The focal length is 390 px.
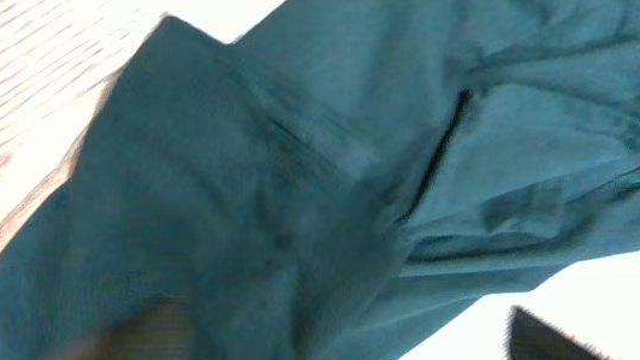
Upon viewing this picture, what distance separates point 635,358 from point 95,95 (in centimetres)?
38.8

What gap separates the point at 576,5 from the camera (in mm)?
213

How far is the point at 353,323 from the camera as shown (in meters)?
0.21

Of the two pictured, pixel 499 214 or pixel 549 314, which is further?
pixel 549 314

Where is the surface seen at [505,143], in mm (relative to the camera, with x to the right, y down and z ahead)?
(101, -20, 205)

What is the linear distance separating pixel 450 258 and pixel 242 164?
0.12m

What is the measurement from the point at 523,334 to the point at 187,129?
172mm

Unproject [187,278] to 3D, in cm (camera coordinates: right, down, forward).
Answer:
(-6.8, 5.1, 20.5)

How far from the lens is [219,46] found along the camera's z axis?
0.20m

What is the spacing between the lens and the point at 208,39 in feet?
0.64

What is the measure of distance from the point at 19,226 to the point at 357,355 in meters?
0.19

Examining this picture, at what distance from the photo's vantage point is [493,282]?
0.21 meters

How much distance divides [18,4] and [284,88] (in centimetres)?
12.4

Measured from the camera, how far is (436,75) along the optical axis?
0.21 m

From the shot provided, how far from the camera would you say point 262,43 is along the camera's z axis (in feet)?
0.65

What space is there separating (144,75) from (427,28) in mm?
146

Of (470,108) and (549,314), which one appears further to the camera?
(549,314)

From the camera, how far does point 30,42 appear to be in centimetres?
18.7

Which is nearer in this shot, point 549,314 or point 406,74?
point 406,74

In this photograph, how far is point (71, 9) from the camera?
18.7 centimetres

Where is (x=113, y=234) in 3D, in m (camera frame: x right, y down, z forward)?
(-0.102, 0.027, 0.199)
